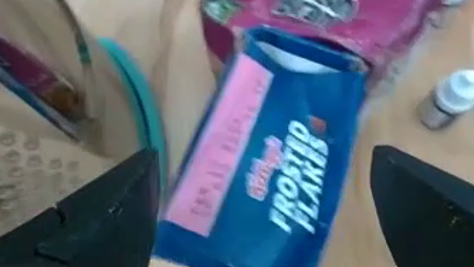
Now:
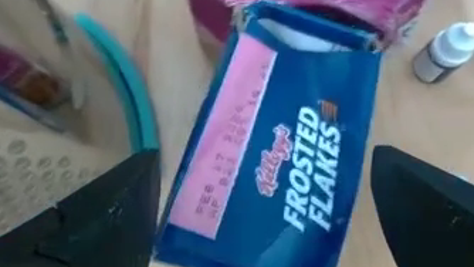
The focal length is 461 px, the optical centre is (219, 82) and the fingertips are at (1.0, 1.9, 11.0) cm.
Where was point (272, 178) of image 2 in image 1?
[263, 184]
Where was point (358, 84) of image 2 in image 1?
[345, 102]
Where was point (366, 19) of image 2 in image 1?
[359, 52]
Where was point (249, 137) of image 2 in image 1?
[243, 146]
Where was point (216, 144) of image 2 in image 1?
[213, 151]
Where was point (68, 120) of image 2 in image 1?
[85, 130]
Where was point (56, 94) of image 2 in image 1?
[76, 106]
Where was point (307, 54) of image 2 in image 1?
[299, 75]
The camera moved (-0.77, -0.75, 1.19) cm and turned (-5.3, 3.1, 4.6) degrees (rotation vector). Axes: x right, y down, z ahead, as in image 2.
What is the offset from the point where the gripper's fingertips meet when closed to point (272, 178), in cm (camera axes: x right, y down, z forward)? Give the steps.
Match in image 1: (263, 184)
Lens distortion: small
Corrected for the turn = (263, 184) rotated by (5.3, -3.1, -4.6) degrees = (244, 137)
Shift in y = 137 - 178 = -41 px
Pixels from centre = 137 - 82 = 55 px
Depth = (focal length · move down - pixels from centre · move ahead) / shift = (461 · (-0.75) - 55 · 1.19) / (-41) = (-345.75 - 65.45) / (-41) = -411.2 / (-41) = 10.0 cm
Right of the camera = (x - centre x) · depth / focal length = (272 - 219) · 10.0 / 461 = 1.1 cm
Down from the camera = (y - centre y) · depth / focal length = (178 - 82) · 10.0 / 461 = 2.1 cm
Offset = (right, down, depth) - fingertips = (1.1, 2.1, 10.0) - (1.0, 1.9, 11.0) = (0.1, 0.2, -1.0) cm
Would the fingertips close on that exact spot? yes
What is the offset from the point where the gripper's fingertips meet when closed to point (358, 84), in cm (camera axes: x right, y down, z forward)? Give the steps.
Match in image 1: (345, 102)
Lens distortion: small
Corrected for the turn = (345, 102) rotated by (5.3, -3.1, -4.6) degrees = (318, 50)
Shift in x = 318 - 358 = -40 px
Pixels from centre = 318 - 219 = 99 px
Depth = (focal length · move right - pixels from centre · move ahead) / shift = (461 · (-0.77) - 99 · 1.19) / (-40) = (-354.97 - 117.81) / (-40) = -472.78 / (-40) = 11.8 cm
Right of the camera = (x - centre x) · depth / focal length = (358 - 219) · 11.8 / 461 = 3.6 cm
Down from the camera = (y - centre y) · depth / focal length = (84 - 82) · 11.8 / 461 = 0.1 cm
Offset = (right, down, depth) - fingertips = (3.6, 0.1, 11.8) - (1.0, 1.9, 11.0) = (2.6, -1.8, 0.8) cm
Would the fingertips close on that exact spot? maybe
